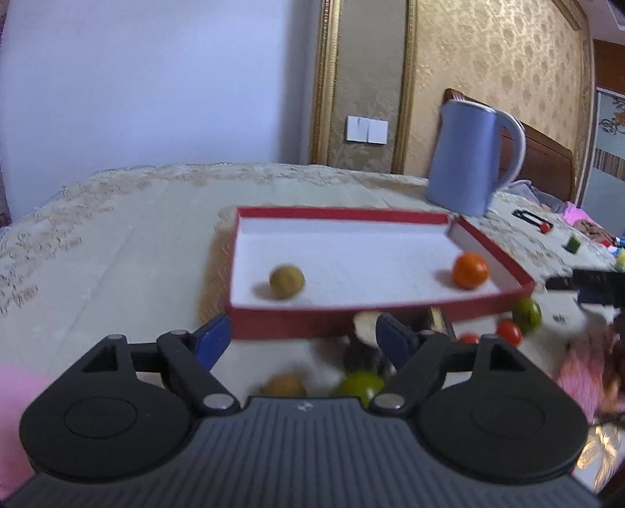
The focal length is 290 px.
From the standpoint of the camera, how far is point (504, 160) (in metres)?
1.24

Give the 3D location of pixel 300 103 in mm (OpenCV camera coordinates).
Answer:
(-14, -512, 951)

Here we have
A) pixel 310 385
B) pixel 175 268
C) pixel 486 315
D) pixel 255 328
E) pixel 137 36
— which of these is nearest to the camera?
pixel 310 385

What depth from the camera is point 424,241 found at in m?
0.38

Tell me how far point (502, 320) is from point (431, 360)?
0.23m

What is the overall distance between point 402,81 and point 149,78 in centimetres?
90.6

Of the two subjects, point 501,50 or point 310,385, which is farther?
point 501,50

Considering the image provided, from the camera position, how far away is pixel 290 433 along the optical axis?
0.05 meters

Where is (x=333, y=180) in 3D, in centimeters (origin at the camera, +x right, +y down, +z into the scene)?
(6.5, -14.7, 62.9)

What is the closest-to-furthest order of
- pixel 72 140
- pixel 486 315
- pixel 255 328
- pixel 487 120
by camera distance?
pixel 255 328, pixel 486 315, pixel 487 120, pixel 72 140

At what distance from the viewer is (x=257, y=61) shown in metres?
0.84

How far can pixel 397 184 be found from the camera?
0.67 m

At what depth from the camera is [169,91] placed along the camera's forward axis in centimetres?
78.9

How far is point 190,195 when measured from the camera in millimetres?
478

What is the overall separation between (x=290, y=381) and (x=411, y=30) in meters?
1.21

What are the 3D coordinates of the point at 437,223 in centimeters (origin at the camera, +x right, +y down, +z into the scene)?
(19.8, -3.6, 40.1)

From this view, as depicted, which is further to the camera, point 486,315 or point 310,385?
point 486,315

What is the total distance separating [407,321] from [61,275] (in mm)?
351

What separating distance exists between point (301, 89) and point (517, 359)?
3.441ft

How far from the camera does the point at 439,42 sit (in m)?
0.94

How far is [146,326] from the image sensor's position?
0.20m

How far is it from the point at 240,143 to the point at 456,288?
2.858 ft

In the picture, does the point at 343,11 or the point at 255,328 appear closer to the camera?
the point at 255,328
